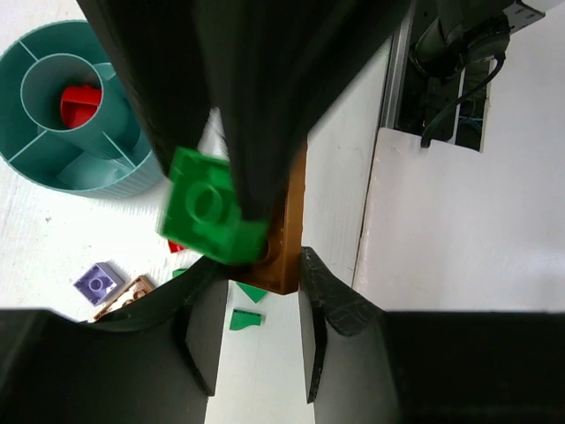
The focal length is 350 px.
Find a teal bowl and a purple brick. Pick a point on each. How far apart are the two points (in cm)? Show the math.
Teal bowl: at (101, 158), depth ≈ 34.8 cm
Purple brick: at (101, 280), depth ≈ 35.3 cm
Gap across the image ≈ 12.4 cm
Depth gap = 35.3 − 34.8 = 0.5 cm
Straight-line distance = √(gap across the image² + depth gap²) = √(12.4² + 0.5²) = 12.4 cm
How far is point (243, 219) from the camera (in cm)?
11.3
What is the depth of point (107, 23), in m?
0.085
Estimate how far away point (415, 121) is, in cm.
41.1
